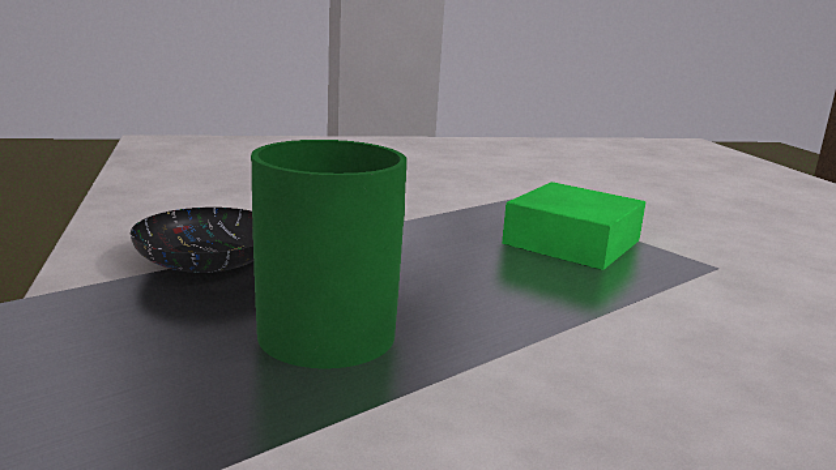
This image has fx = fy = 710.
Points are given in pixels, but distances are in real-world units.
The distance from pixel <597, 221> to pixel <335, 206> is 263 mm.
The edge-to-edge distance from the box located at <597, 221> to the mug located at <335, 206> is 140 mm.
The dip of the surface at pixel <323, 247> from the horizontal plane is 89°.
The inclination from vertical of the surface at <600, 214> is 90°.
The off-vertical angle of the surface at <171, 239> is 59°.
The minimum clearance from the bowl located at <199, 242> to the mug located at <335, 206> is 51 mm.
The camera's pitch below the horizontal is 19°.
